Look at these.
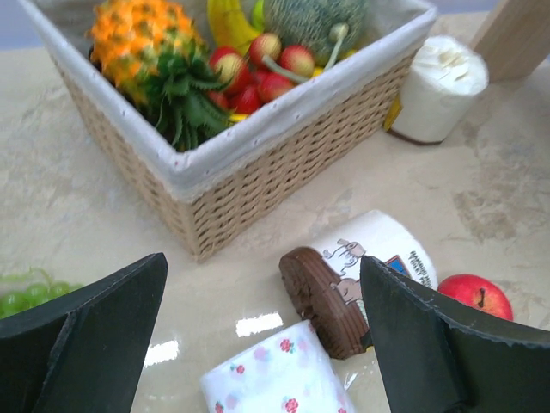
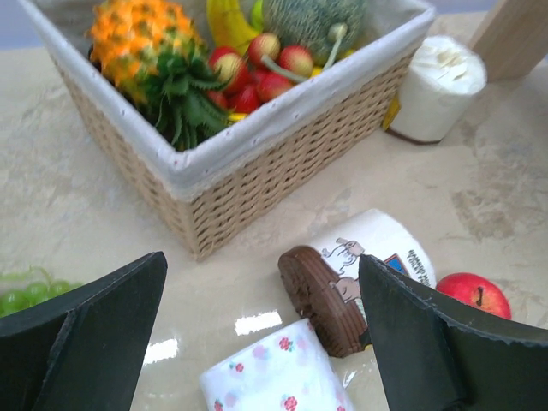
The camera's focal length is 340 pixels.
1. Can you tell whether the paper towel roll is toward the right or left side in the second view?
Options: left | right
right
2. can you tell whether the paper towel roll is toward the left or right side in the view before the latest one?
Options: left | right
right
